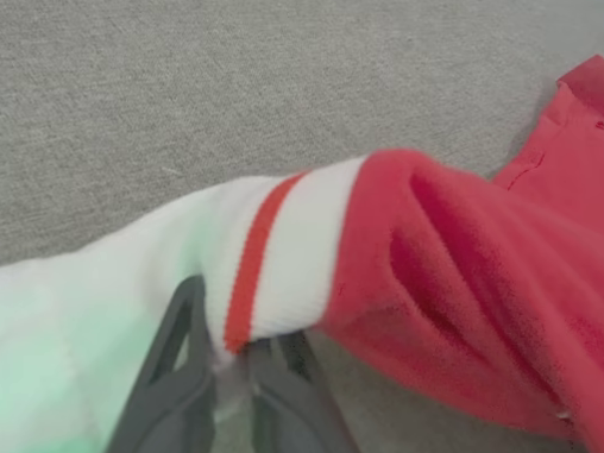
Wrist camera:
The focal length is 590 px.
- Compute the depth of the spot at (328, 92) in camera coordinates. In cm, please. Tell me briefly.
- Its depth is about 23.6 centimeters.
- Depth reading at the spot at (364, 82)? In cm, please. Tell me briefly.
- Its depth is about 24.9 centimeters.
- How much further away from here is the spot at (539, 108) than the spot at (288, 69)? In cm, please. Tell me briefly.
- The gap is 5.0 centimeters.
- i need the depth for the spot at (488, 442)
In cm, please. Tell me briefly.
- That's 16.6 centimeters.
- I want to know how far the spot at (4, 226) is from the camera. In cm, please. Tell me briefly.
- The depth is 15.0 centimeters.
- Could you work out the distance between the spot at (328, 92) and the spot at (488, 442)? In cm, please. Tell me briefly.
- Somewhere around 13.8 centimeters.
